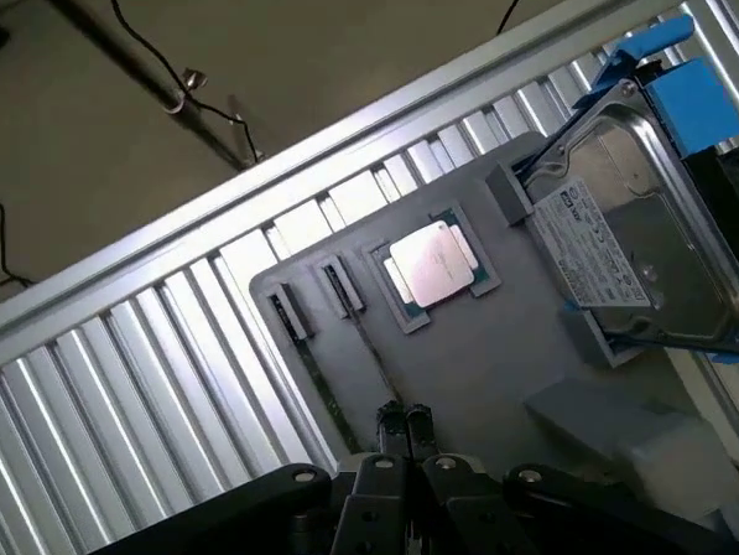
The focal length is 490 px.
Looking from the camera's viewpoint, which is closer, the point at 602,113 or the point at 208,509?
the point at 208,509

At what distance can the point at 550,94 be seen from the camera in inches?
12.55

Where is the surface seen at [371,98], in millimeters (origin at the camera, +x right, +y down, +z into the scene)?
(6, -436, 1197)

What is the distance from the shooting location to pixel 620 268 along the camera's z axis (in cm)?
20.5

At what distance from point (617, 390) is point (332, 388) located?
0.17 m

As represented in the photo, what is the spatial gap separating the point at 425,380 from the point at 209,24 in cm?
126.1

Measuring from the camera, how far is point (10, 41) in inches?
50.19

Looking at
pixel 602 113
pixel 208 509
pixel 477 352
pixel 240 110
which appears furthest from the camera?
pixel 240 110

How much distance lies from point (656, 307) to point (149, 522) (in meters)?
0.31

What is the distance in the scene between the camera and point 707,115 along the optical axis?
146 millimetres

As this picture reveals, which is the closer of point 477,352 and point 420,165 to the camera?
point 477,352

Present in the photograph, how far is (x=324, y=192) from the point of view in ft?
1.03

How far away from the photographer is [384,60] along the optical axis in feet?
3.95

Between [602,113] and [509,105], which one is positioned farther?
[509,105]

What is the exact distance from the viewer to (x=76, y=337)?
310mm

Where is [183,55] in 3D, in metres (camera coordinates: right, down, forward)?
(-0.470, -0.563, 1.234)

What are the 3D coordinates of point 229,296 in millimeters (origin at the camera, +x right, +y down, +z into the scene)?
(-90, 12, 312)

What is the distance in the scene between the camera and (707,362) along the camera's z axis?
298 millimetres

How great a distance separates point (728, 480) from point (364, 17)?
128.8cm

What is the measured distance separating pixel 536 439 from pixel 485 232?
0.13m

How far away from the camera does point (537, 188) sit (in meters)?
0.25

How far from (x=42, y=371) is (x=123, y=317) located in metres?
0.06

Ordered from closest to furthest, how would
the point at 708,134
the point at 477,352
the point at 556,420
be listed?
the point at 708,134 → the point at 556,420 → the point at 477,352
